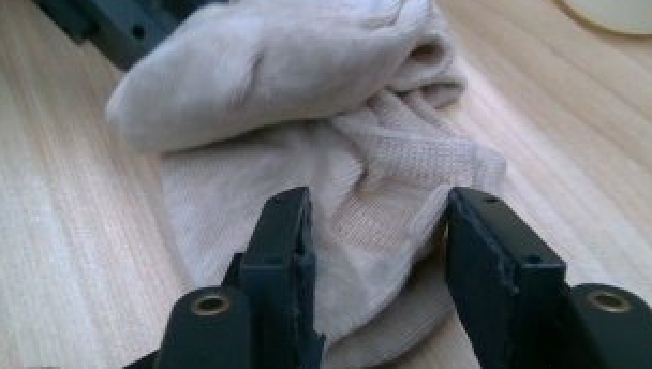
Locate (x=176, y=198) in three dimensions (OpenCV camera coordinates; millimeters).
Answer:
(-34, 3, 107)

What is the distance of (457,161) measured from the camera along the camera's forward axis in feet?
0.326

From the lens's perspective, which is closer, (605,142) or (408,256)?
(408,256)

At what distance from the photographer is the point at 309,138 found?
0.107 metres

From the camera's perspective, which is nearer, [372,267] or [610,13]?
[372,267]

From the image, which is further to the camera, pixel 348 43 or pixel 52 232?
pixel 52 232

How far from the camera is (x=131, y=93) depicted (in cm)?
9.6

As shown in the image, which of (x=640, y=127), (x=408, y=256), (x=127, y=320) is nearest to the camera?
(x=408, y=256)

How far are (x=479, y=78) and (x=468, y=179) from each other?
0.054m

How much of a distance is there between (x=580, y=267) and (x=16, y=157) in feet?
0.506

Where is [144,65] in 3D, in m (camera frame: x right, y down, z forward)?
(-0.036, -0.024, 0.094)

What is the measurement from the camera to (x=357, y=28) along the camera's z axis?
0.097 metres

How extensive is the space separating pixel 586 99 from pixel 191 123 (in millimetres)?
114

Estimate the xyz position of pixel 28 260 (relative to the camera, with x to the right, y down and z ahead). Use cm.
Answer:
(-7.5, 1.9, 11.9)

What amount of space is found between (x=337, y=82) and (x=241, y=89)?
0.020m

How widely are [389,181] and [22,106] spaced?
0.113 m

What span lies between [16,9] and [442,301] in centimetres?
16.3

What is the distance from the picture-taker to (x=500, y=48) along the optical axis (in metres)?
0.146

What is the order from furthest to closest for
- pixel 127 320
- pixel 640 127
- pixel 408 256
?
pixel 640 127 → pixel 127 320 → pixel 408 256

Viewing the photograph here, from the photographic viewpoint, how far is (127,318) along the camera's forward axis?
0.366 ft

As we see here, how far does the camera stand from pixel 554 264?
0.062 meters

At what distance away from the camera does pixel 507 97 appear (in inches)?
5.43

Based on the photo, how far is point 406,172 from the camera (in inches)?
3.92
